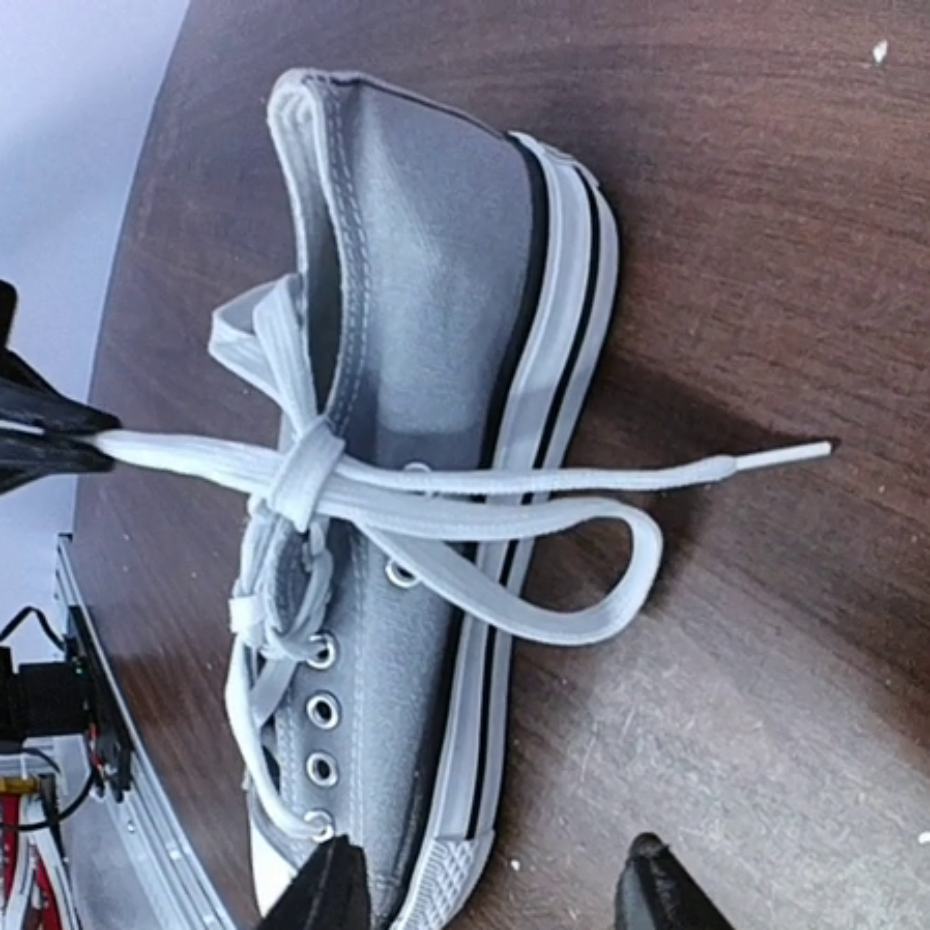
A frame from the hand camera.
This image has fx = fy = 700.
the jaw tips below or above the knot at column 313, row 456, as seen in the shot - below
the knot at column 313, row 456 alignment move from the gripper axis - left 1.3 inches, up 1.6 inches
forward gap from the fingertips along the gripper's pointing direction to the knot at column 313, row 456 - 2.3 inches
